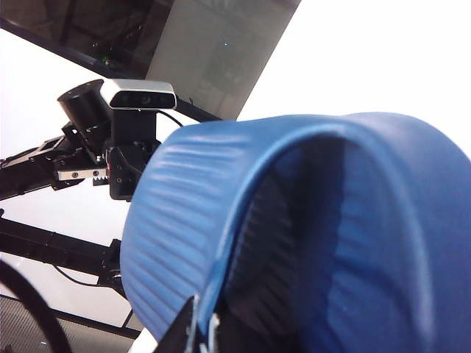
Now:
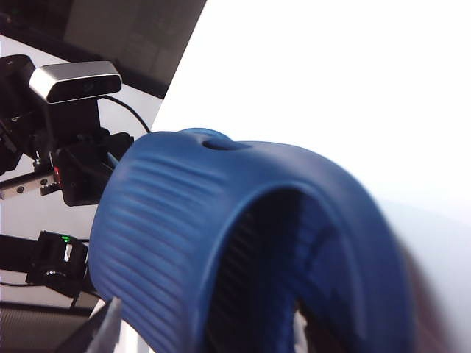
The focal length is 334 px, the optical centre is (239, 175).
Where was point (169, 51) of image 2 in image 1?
[234, 97]
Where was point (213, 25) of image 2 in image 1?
[280, 69]
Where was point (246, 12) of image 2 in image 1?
[311, 57]
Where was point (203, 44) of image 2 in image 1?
[269, 85]
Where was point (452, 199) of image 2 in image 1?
out of view
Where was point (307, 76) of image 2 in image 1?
[364, 105]
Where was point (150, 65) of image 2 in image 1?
[215, 109]
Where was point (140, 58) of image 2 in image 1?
[206, 102]
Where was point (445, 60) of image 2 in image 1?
out of view
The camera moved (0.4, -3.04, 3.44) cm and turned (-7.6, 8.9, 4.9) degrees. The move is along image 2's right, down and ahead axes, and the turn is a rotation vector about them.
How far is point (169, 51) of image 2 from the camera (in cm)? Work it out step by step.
Match in image 1: (234, 97)
Lens distortion: small
Corrected for the turn = (234, 97) rotated by (7.6, -8.9, -4.9) degrees = (171, 50)
Parallax in x = 171 - 169 = 2 px, too small to triangulate
Estimated depth ≈ 281.7 cm
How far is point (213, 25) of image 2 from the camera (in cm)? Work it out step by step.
Match in image 1: (280, 69)
Lens distortion: small
Corrected for the turn = (280, 69) rotated by (7.6, -8.9, -4.9) degrees = (217, 17)
Parallax in y = 17 - 25 = -8 px, too small to triangulate
Estimated depth ≈ 53.7 cm
